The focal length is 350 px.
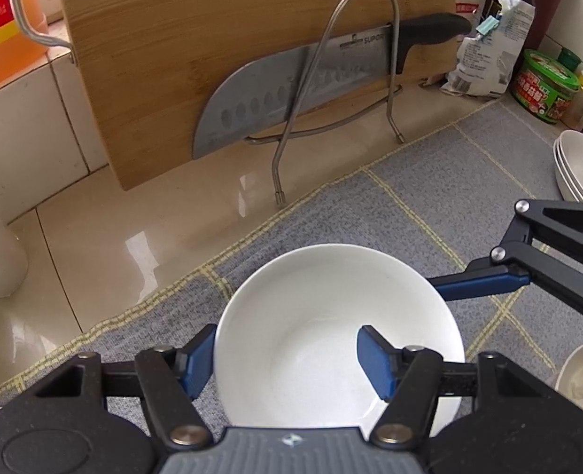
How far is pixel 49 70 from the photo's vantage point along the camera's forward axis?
16.9 centimetres

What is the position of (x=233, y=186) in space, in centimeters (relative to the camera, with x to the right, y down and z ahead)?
(-4.3, -3.7, 25.7)

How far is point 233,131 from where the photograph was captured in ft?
0.649

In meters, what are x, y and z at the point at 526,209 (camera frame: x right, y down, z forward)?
(0.111, -0.014, 0.138)

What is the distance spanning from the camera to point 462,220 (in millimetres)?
263

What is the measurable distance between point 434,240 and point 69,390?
0.801 ft

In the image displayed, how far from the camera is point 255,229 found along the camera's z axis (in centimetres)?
23.7

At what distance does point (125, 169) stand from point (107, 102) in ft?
0.125

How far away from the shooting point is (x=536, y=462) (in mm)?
39

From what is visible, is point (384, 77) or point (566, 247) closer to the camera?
point (566, 247)

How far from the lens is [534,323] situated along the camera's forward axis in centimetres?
21.6

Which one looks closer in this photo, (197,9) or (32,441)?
(32,441)

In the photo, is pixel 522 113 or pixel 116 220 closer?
pixel 116 220

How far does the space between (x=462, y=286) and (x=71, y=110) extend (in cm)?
26.7

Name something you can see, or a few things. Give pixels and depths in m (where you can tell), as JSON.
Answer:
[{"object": "grey checked cloth", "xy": [437, 195], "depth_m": 0.276}, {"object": "small white dish", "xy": [578, 375], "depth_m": 0.160}, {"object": "bamboo cutting board", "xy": [225, 50], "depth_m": 0.172}, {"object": "wire rack", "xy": [312, 63]}, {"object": "white bowl", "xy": [310, 309], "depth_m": 0.171}]

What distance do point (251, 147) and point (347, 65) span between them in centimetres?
10.4

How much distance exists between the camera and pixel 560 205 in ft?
0.412

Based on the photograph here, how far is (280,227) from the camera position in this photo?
238 millimetres
